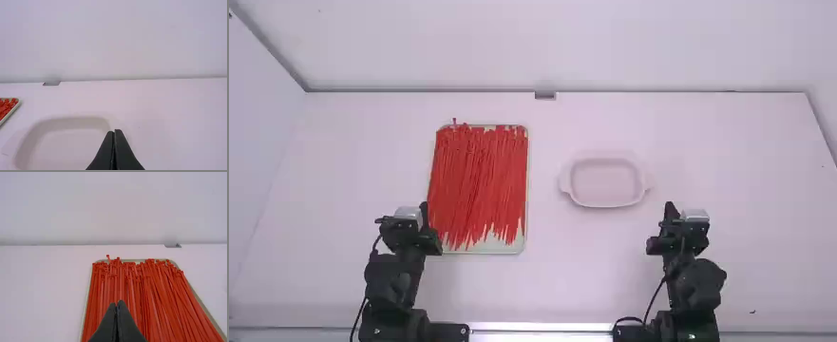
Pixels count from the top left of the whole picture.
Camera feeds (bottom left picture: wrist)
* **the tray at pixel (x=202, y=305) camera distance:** 31.1 centimeters
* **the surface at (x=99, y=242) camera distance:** 57.8 centimeters
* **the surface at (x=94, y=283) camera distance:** 36.0 centimeters
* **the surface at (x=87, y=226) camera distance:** 54.1 centimeters
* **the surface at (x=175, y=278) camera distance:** 37.7 centimeters
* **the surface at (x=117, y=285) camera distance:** 35.0 centimeters
